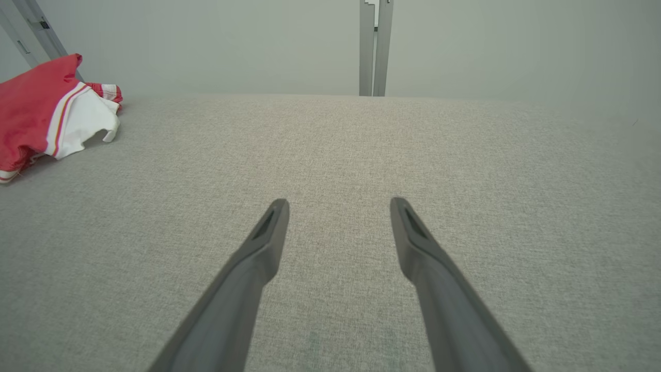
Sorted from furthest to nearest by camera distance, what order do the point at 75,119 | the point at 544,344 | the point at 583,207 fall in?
the point at 75,119
the point at 583,207
the point at 544,344

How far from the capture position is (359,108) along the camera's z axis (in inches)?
15.38

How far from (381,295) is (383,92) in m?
0.656

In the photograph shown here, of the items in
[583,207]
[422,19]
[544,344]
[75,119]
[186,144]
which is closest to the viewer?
[544,344]

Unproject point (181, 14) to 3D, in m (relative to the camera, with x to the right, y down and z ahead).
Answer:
(-0.402, -0.463, 0.671)

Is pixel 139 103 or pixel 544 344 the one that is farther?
pixel 139 103

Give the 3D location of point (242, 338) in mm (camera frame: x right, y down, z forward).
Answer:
(-23, 40, 65)

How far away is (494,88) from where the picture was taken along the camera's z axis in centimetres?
65.9

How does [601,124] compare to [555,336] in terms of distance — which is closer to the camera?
[555,336]

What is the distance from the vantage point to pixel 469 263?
0.624 ft

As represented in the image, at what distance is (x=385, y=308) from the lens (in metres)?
0.173

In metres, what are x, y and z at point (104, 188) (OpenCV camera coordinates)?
(-0.250, 0.004, 0.274)

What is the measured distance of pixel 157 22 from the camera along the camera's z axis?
0.695 metres

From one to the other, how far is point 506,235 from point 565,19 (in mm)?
646

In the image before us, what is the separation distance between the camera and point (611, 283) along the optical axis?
174 mm

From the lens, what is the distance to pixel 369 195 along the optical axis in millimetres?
241

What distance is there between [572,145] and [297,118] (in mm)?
347

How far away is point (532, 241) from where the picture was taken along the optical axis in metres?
0.200

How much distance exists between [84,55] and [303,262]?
1090mm

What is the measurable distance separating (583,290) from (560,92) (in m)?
0.688

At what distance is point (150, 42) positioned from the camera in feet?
2.409

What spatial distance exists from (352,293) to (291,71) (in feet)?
2.267

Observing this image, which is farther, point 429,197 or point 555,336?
point 429,197
